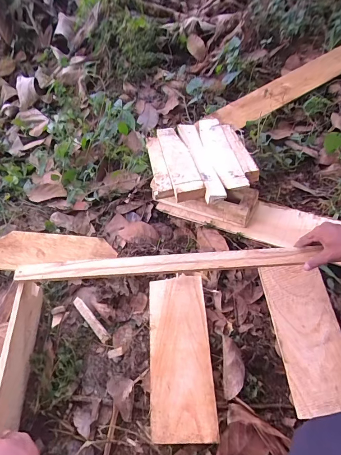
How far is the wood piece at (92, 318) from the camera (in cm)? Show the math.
Edges: (75, 298), (107, 341)
Real size: about 11.7 cm
Apparent size = sqrt((107 - 75)^2 + (341 - 298)^2) = 54 px
Focal length: about 310 px
Depth = focal length * real size / apparent size = 310 * 11.7 / 54 = 67.2 cm
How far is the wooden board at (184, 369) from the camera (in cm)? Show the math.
Edges: (172, 278), (185, 444)
Real size: about 33.7 cm
Apparent size = sqrt((185 - 172)^2 + (444 - 278)^2) = 167 px
Depth = focal length * real size / apparent size = 310 * 33.7 / 167 = 62.6 cm
